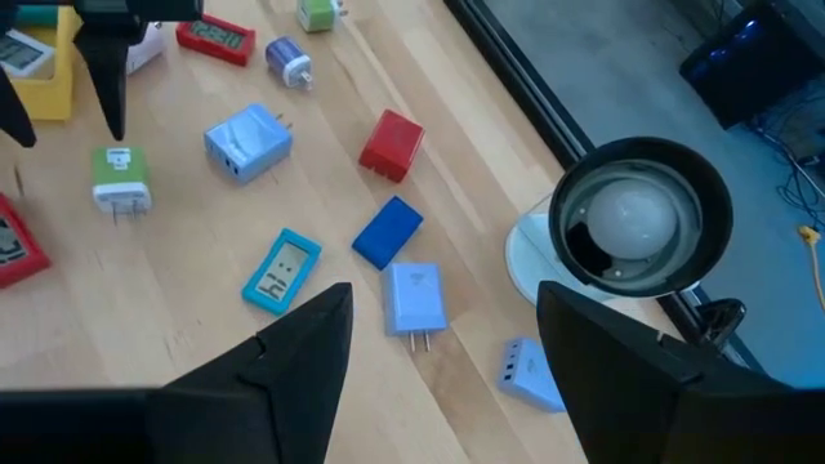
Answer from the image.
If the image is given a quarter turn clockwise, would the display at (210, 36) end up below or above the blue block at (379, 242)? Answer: Above
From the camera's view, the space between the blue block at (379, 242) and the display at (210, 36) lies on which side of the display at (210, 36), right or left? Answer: Right
